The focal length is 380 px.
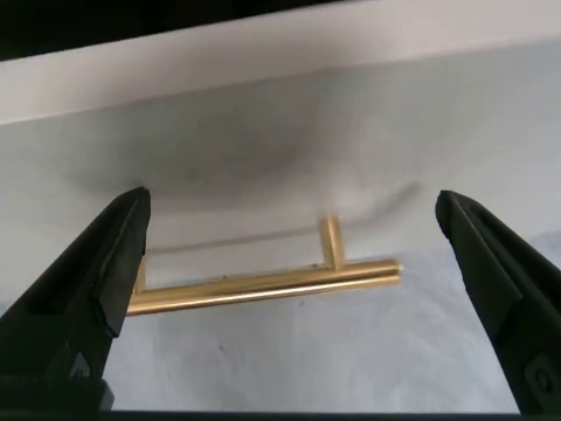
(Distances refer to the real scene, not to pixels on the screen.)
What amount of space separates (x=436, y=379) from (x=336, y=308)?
7.05 inches

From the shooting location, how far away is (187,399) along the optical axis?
1.951 ft

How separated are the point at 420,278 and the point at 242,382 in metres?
0.330

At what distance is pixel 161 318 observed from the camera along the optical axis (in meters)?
0.640

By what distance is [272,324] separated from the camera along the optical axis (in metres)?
0.617

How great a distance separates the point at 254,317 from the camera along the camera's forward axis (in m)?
0.623

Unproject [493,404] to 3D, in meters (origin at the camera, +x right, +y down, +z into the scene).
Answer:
(0.312, 0.284, 0.557)

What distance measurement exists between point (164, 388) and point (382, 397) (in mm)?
345

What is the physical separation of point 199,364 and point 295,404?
166 millimetres

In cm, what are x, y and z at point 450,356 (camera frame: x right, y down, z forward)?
(25.8, 22.2, 57.9)

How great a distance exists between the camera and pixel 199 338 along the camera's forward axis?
622 millimetres

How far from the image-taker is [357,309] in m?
0.612

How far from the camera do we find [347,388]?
1.898ft

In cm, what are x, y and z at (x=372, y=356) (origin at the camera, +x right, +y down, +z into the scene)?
(14.2, 22.7, 59.0)

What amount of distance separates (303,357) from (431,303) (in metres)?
0.221

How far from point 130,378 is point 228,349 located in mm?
172

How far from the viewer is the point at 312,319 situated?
24.14 inches

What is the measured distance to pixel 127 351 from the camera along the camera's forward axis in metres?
0.628
